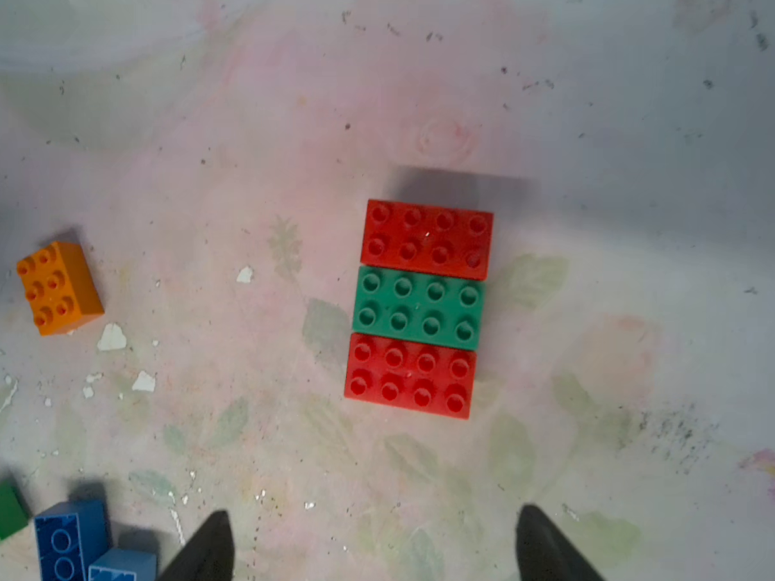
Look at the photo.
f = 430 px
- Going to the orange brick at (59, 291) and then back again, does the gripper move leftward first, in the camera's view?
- yes
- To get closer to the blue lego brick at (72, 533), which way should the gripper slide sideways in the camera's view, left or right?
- left
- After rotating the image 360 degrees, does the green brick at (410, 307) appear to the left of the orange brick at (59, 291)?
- no
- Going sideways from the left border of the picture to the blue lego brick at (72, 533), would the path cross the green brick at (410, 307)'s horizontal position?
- no
